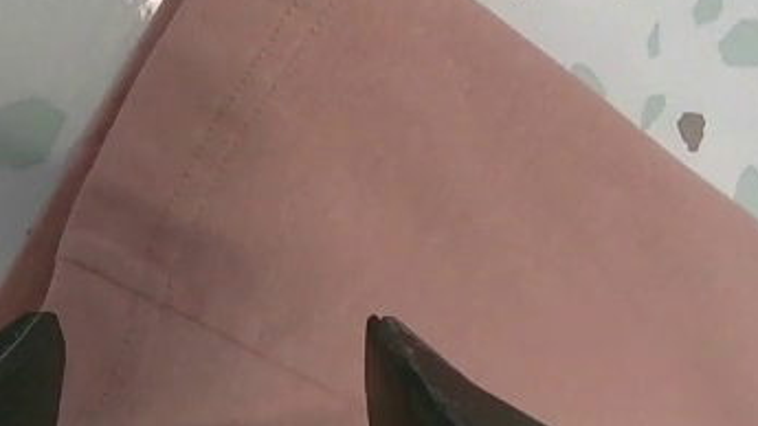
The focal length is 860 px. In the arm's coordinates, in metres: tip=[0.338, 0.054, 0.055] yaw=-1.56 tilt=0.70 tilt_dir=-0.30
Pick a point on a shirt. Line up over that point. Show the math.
Shirt: at (464, 227)
Where the gripper would land: (167, 264)
Error right in the picture ≈ 0.074 m
Error up in the picture ≈ 0.003 m
Picture right, in the arm's axes = (cos(yaw), sin(yaw)) = (cos(-1.56), sin(-1.56)) = (0.011, -1.000)
Picture up, in the arm's axes = (-sin(yaw), cos(yaw)) = (1.000, 0.011)
Move = error right × picture right + error up × picture up = 0.074 × (0.011, -1.000) + 0.003 × (1.000, 0.011) = (0.004, -0.074) m
Target = tip + move = (0.338, 0.054) + (0.004, -0.074) = (0.342, -0.020) m
Length of the move = √(0.004² + (-0.074)²) = 0.074 m
Lined up already (within 0.02 m)? 0.074 ≥ 0.02, so no
